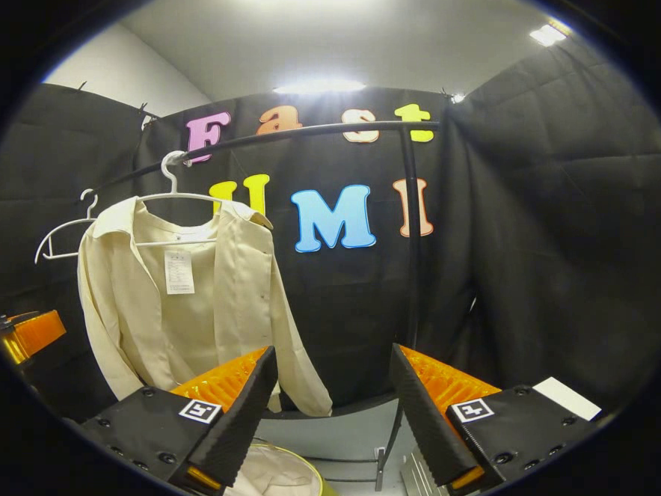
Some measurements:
(1) What's the depth of pixel column 356, row 403 in this frame?
Solution: 1145 mm.
(2) What's the distance to pixel column 345, row 116 from the camera position?
Solution: 1033 mm.
(3) Would pixel column 520, row 149 be more than 480 mm from the camera in this shot? Answer yes or no.
Solution: Yes.
(4) Camera distance of pixel column 347, row 285?
Solution: 1068 mm.
(5) How far into the scene is pixel column 361, row 79, counting from the camera?
Solution: 1831 mm.
(6) Of the two, pixel column 363, row 414 and pixel column 215, row 99, which one is farther back?
Solution: Pixel column 215, row 99.
(7) What's the straight distance from pixel column 363, row 414 over to pixel column 345, row 116?
Solution: 1858 mm.
